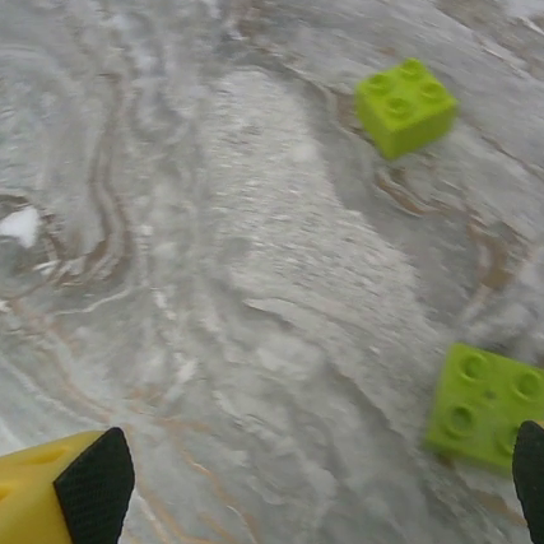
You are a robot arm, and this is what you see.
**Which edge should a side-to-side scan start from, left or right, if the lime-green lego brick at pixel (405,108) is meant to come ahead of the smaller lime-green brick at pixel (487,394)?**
left

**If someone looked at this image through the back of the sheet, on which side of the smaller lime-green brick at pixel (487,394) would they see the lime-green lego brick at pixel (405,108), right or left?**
right

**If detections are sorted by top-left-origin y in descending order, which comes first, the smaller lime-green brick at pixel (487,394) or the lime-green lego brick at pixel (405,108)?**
the smaller lime-green brick

